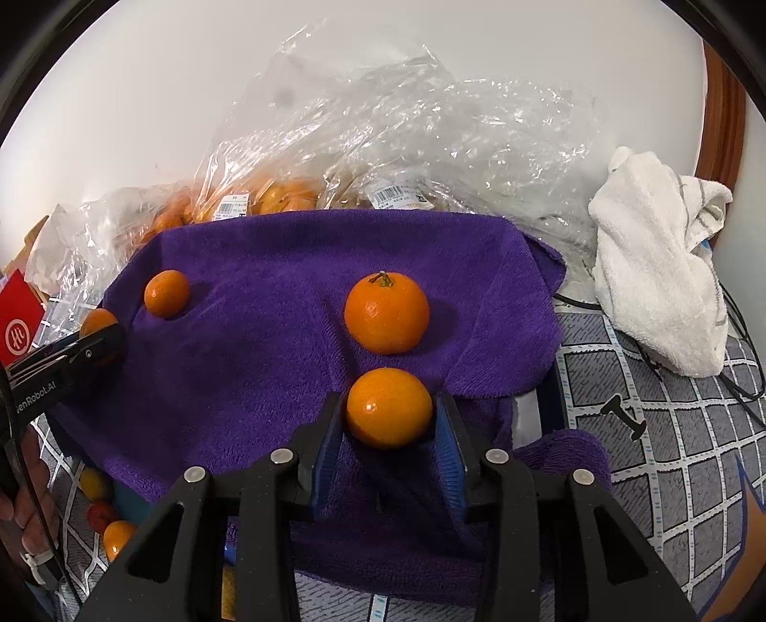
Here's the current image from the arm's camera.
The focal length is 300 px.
Which side of the image, left or right, is nearer to the towel @ (x=214, y=387)?
left
Scanning sideways across the image, starting from which edge, left or right, would the towel @ (x=214, y=387) turn up sooner?
left
